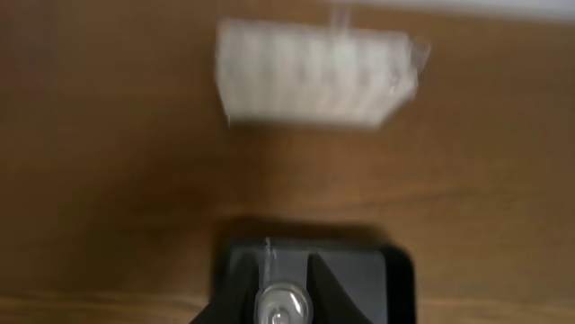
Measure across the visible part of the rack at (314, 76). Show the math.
True size ≈ 17.9 cm
Edge pixels: (217, 63), (417, 70)
Apparent size = √((417 − 217)² + (70 − 63)²) = 200 px
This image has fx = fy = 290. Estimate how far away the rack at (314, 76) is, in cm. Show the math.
Distance = focal length × true size ÷ apparent size = 290 × 17.9 ÷ 200 = 26.0 cm
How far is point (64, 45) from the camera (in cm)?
33.4
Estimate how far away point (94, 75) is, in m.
0.328
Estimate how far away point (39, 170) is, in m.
0.295
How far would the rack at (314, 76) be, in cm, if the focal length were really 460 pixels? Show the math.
Distance = focal length × true size ÷ apparent size = 460 × 17.9 ÷ 200 = 41.2 cm
